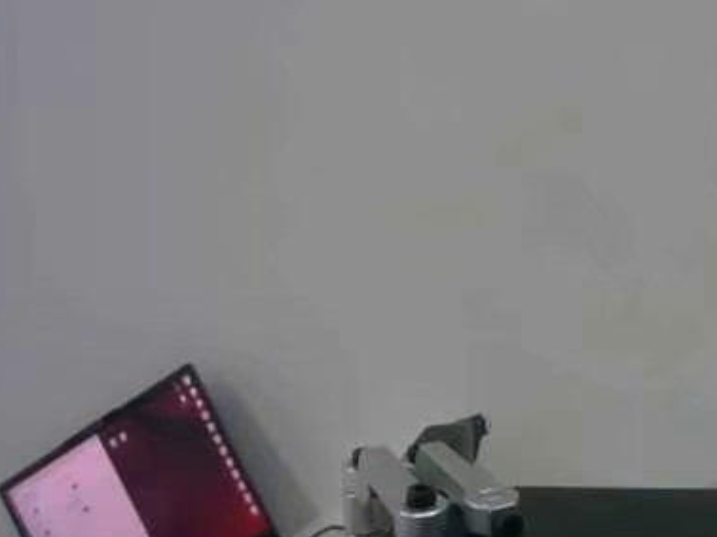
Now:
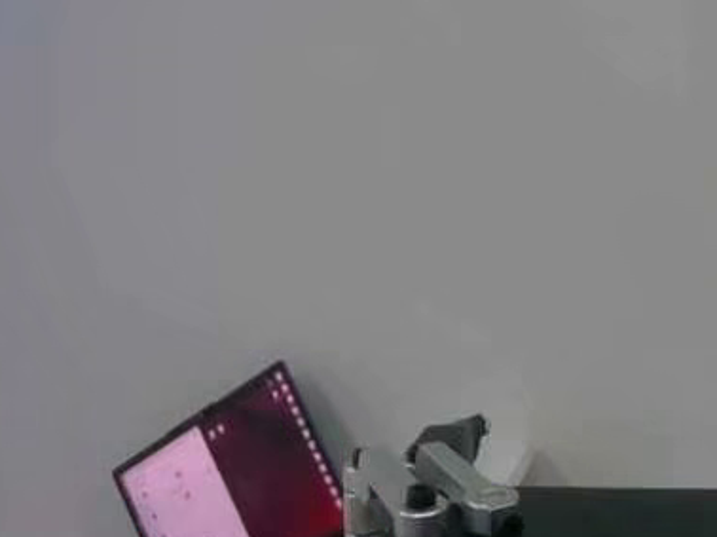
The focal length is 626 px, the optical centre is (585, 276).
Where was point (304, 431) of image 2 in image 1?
[215, 437]
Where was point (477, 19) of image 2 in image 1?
[393, 14]
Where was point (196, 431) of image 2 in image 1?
[95, 440]
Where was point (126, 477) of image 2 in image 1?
[14, 492]
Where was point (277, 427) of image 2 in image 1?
[186, 433]
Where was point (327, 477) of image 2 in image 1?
[240, 483]
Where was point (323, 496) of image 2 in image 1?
[235, 503]
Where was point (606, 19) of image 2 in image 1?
[524, 18]
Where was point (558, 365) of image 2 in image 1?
[480, 363]
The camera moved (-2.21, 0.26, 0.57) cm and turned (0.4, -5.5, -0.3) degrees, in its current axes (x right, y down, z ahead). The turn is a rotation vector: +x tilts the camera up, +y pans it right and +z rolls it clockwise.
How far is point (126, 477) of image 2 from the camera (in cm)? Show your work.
Same point in image 1: (14, 492)
Lens distortion: small
Without the rotation = (14, 492) rotated by (-0.4, 5.5, 0.3) degrees = (113, 477)
Parallax in x = 113 - 126 = -13 px
Pixels from centre = 113 - 585 = -472 px
Depth = (focal length * move right - pixels from centre * move ahead) / parallax = (626 * (-2.21) - (-472) * 0.57) / (-13) = (-1383.46 - (-269.04)) / (-13) = -1114.42 / (-13) = 85.7 cm
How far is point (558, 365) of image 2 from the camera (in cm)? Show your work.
Same point in image 1: (480, 363)
Lens distortion: small
Without the rotation = (480, 363) rotated by (-0.4, 5.5, 0.3) degrees = (540, 366)
Parallax in x = 540 - 558 = -18 px
Pixels from centre = 540 - 585 = -45 px
Depth = (focal length * move right - pixels from centre * move ahead) / parallax = (626 * (-2.21) - (-45) * 0.57) / (-18) = (-1383.46 - (-25.65)) / (-18) = -1357.81 / (-18) = 75.4 cm
